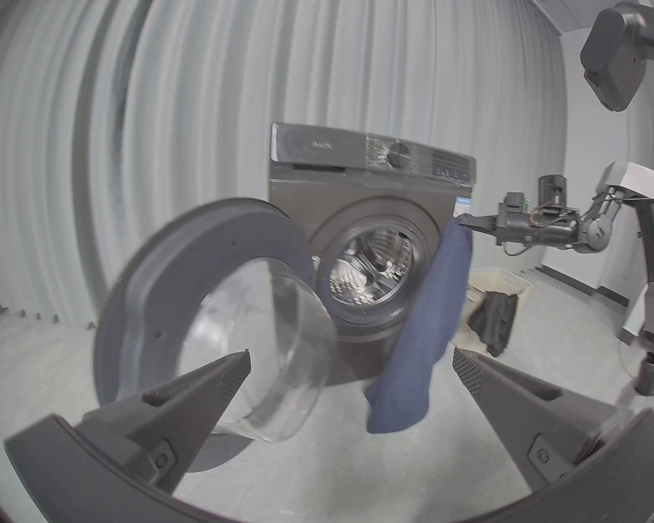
**Could you estimate how far the spot at pixel (318, 223) is from the camera (centimeters)?**
50.4 cm.

**Could you estimate how far the spot at pixel (175, 171) is from the camera (centimeters)?**
79.1 cm.

**Could you estimate how far the spot at pixel (174, 368) is from the camera (centimeters)?**
19.4 cm.

